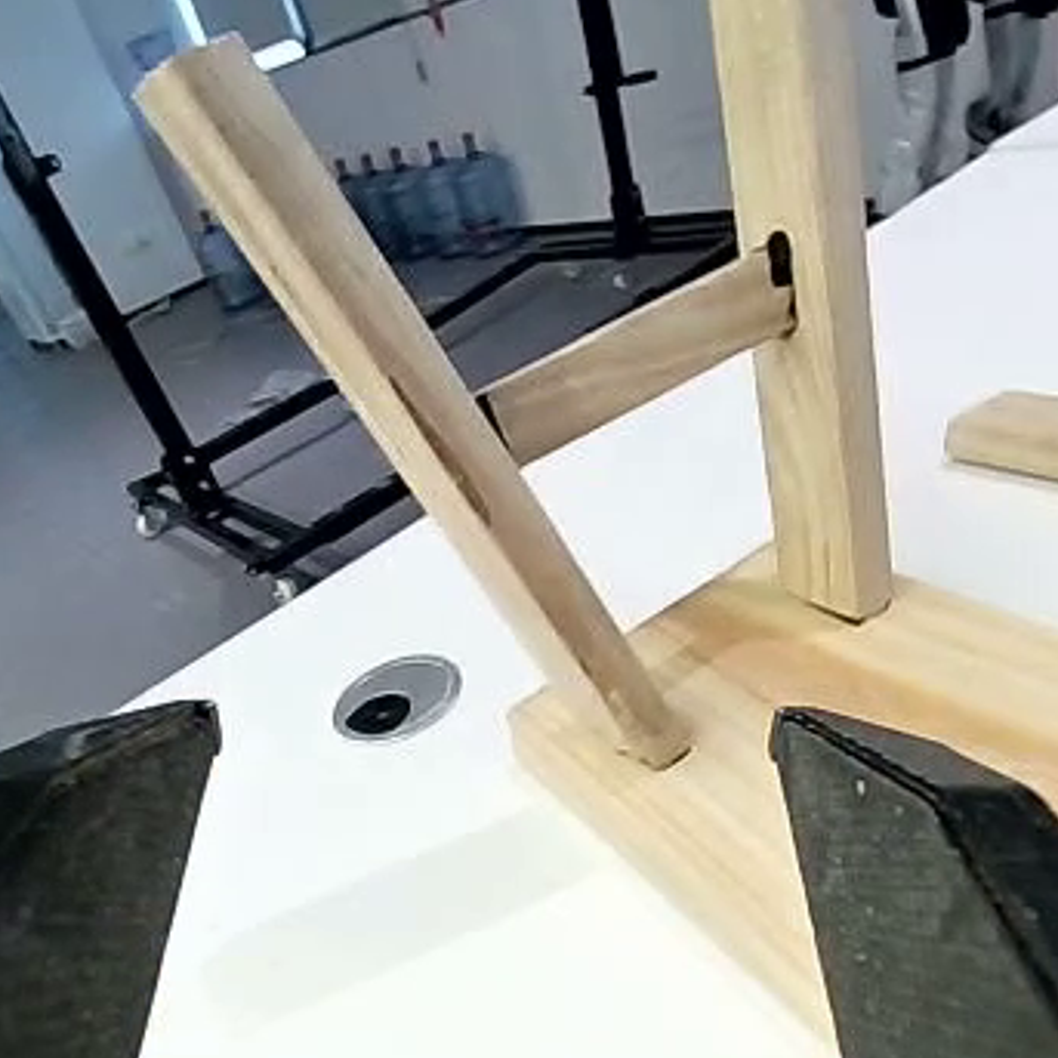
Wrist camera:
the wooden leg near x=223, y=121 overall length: 8.9 inches
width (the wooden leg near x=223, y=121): 1.1 inches
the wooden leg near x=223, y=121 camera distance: 8.3 inches
